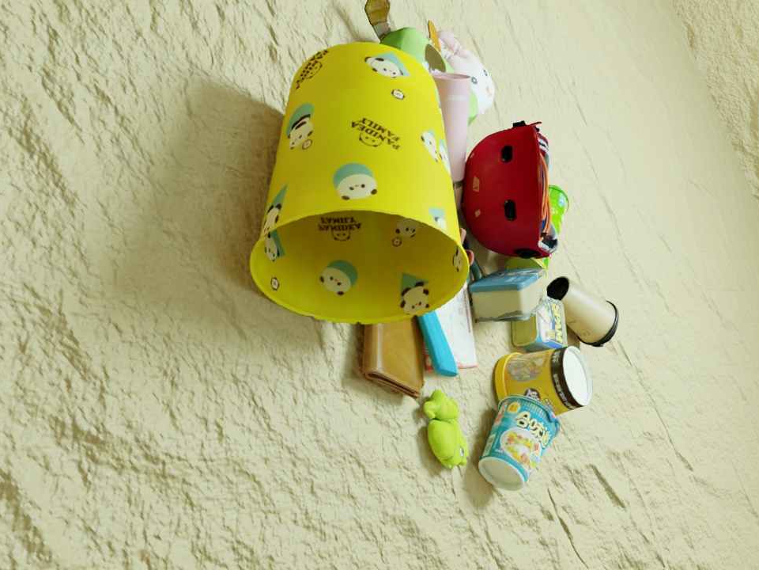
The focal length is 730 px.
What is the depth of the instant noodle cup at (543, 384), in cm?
112.0
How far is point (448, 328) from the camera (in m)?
1.006
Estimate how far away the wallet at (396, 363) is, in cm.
93.5
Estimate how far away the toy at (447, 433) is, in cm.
96.8
